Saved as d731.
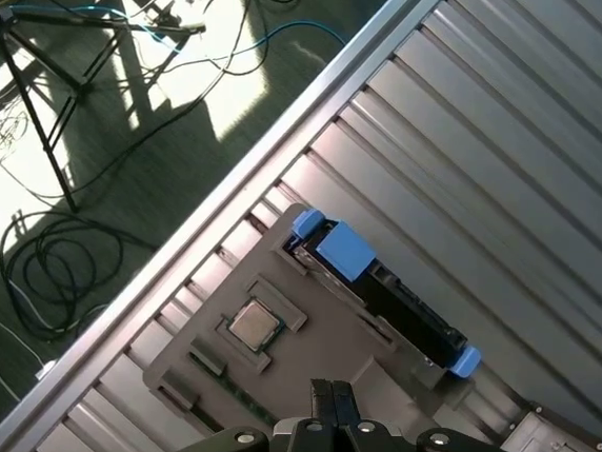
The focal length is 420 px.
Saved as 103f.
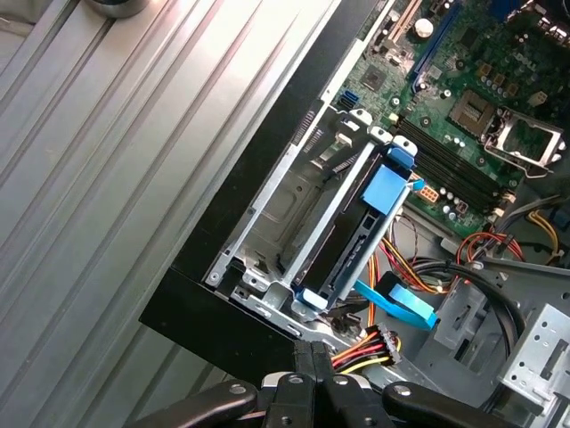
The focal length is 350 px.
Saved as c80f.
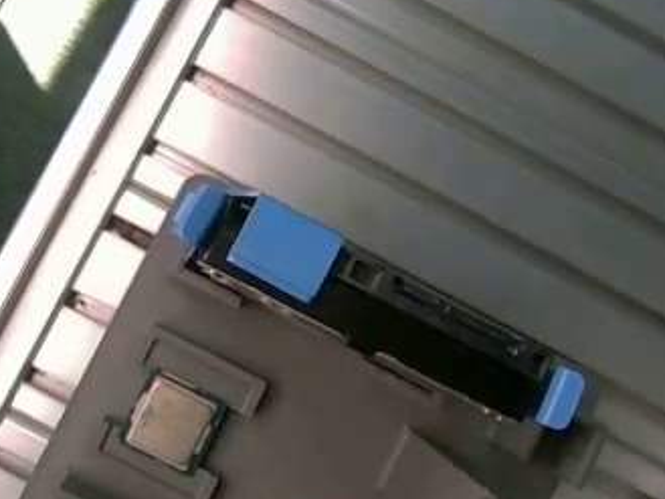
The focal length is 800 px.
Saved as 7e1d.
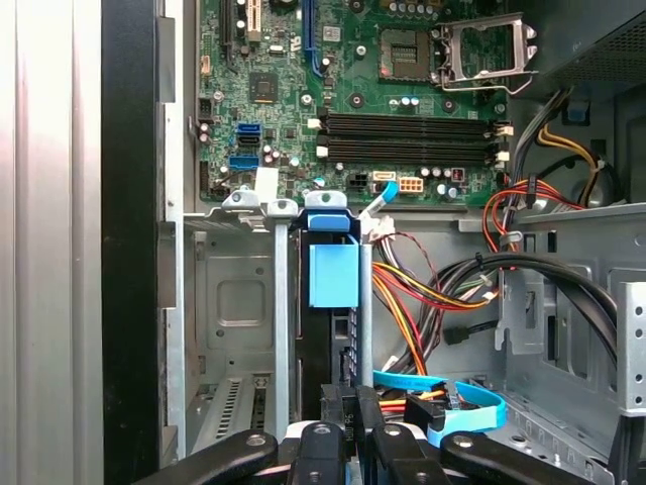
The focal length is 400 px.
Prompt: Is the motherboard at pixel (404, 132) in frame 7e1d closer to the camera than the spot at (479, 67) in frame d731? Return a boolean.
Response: true

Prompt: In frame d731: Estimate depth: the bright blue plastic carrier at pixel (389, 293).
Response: 22.0cm

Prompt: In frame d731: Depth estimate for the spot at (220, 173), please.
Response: 121.7cm

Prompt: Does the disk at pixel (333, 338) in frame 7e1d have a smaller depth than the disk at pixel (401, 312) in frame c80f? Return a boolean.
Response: true

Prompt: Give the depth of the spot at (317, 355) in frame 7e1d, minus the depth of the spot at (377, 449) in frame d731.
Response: 7.4cm

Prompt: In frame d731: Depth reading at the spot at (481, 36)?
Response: 39.7cm

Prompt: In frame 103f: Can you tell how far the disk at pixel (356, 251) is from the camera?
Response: 22.9cm

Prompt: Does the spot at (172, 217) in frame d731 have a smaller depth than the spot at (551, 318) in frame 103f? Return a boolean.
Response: false

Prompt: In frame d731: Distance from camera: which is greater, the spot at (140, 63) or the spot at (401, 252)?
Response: the spot at (140, 63)

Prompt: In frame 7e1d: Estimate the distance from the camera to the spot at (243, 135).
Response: 29.8cm

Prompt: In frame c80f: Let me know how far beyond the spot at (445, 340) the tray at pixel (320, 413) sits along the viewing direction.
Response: 14.2cm

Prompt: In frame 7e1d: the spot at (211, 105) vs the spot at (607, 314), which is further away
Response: the spot at (211, 105)

